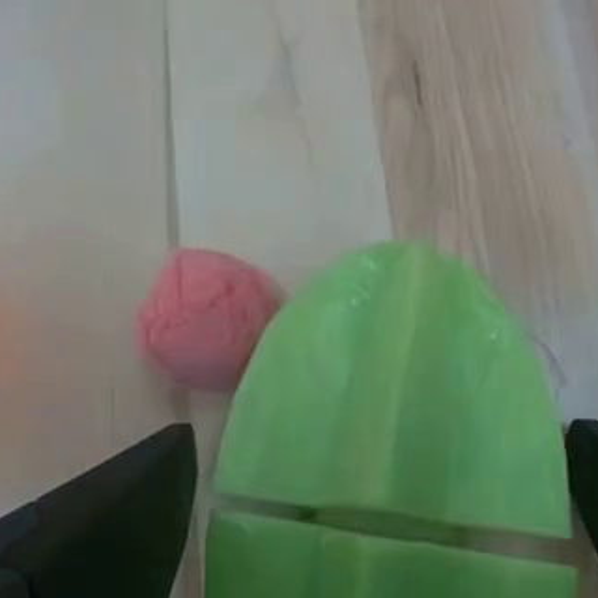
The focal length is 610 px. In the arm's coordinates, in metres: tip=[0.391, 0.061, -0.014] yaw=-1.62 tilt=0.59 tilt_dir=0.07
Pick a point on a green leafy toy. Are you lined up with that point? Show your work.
Green leafy toy: at (385, 466)
Going straight down, the gripper lands at: (387, 444)
Offset right in the image ≈ -0.001 m
Offset up in the image ≈ -0.005 m
Image right, in the arm's axes = (cos(yaw), sin(yaw)) = (cos(-1.62), sin(-1.62)) = (-0.049, -0.999)
Image up, in the arm's axes = (-sin(yaw), cos(yaw)) = (0.999, -0.049)
Move = offset right * image right + offset up * image up = -0.001 * (-0.049, -0.999) + (-0.005) * (0.999, -0.049) = (-0.005, 0.001) m
Goal = tip + move = (0.391, 0.061) + (-0.005, 0.001) = (0.386, 0.062) m
Length of the move = sqrt((-0.005)^2 + 0.001^2) = 0.005 m
Lined up (within 0.02 m)? 0.005 < 0.02, so yes
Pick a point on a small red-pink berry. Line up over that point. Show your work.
Small red-pink berry: at (210, 320)
Going straight down, the gripper lands at: (387, 444)
Offset right in the image ≈ -0.028 m
Offset up in the image ≈ 0.018 m
Image right, in the arm's axes = (cos(yaw), sin(yaw)) = (cos(-1.62), sin(-1.62)) = (-0.049, -0.999)
Image up, in the arm's axes = (-sin(yaw), cos(yaw)) = (0.999, -0.049)
Move = offset right * image right + offset up * image up = -0.028 * (-0.049, -0.999) + 0.018 * (0.999, -0.049) = (0.019, 0.027) m
Goal = tip + move = (0.391, 0.061) + (0.019, 0.027) = (0.410, 0.088) m
Length of the move = sqrt(0.019^2 + 0.027^2) = 0.033 m
Lined up already (within 0.02 m)? 0.033 >= 0.02, so no
